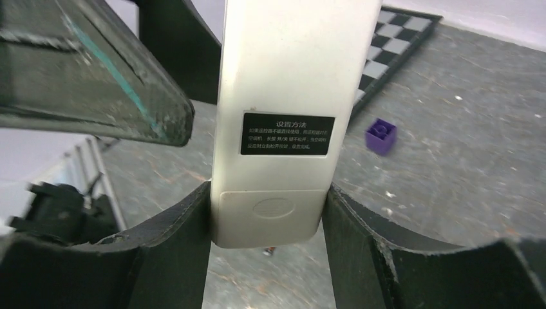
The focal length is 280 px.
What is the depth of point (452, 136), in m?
0.403
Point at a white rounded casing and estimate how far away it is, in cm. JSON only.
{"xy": [294, 47], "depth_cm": 9.4}
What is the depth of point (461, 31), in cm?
51.2
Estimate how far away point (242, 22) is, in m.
0.088
